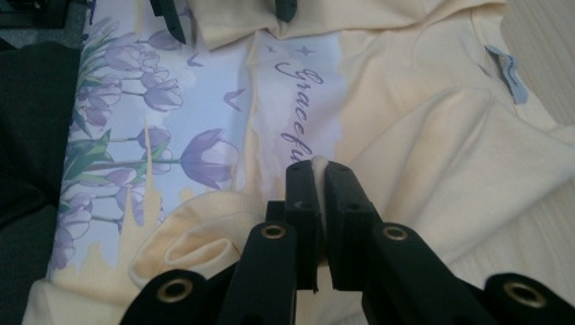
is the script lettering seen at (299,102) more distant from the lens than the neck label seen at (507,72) no
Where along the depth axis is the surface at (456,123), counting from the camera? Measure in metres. 0.152 m
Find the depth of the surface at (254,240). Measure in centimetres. 6.9 cm
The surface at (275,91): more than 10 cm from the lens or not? yes
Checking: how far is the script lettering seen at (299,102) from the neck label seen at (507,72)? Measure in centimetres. 16.8 cm
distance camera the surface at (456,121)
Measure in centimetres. 15.3 cm
